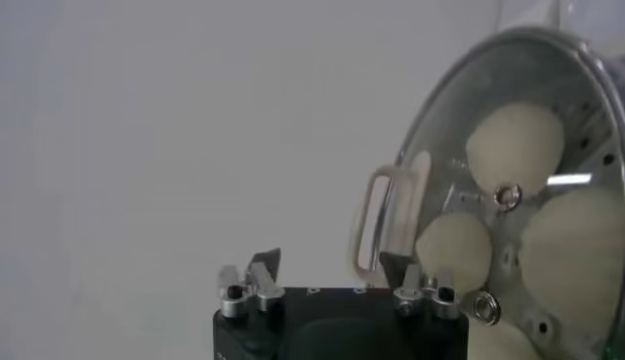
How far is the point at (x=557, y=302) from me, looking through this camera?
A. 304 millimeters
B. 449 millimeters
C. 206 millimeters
C. 206 millimeters
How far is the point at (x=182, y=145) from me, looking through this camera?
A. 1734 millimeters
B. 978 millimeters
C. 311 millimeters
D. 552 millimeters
D. 552 millimeters
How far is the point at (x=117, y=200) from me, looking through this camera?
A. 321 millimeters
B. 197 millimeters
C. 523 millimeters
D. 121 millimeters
C. 523 millimeters
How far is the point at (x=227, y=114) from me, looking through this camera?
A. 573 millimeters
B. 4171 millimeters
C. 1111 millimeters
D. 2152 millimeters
A. 573 millimeters
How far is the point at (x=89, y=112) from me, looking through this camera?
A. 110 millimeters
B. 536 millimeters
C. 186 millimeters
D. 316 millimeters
B. 536 millimeters
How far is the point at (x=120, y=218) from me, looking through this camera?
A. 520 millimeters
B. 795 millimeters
A. 520 millimeters
